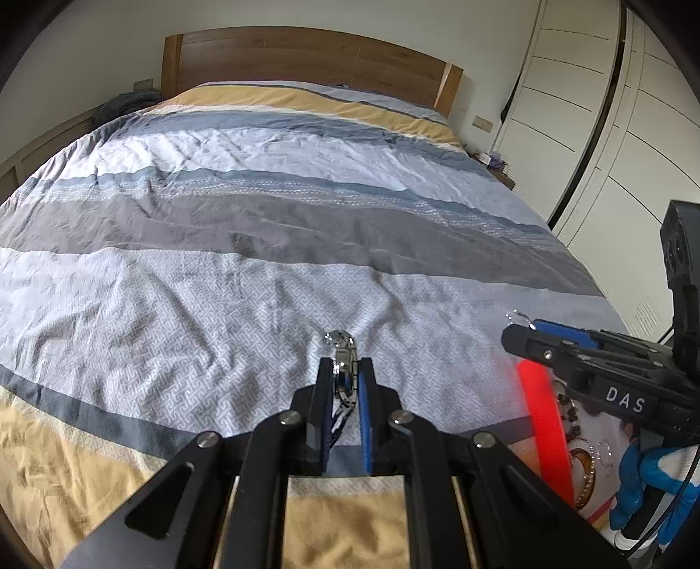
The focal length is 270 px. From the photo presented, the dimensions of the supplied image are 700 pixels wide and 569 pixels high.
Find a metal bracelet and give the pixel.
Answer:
[341, 363]

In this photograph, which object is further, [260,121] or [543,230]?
[260,121]

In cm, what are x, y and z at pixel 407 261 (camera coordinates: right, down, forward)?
(7.5, -4.2, 32.5)

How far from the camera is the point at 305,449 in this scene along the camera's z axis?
66 mm

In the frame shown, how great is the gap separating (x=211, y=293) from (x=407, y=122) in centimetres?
127.0

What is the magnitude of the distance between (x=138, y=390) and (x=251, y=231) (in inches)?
8.51

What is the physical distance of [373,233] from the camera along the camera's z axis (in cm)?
35.2

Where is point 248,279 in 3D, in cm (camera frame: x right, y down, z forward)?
(-9.4, -1.5, 24.6)

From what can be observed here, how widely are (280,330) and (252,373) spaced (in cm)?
4.6

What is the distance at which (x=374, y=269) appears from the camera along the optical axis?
296 mm

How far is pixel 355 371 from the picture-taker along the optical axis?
4.41 inches

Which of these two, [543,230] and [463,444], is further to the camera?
[543,230]

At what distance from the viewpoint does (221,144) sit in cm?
51.8

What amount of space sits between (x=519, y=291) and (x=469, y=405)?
21.9cm

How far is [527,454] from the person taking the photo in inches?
6.81

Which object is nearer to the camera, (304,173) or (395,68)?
(304,173)

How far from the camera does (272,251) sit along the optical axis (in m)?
0.280

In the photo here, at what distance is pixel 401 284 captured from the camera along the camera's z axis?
0.957ft
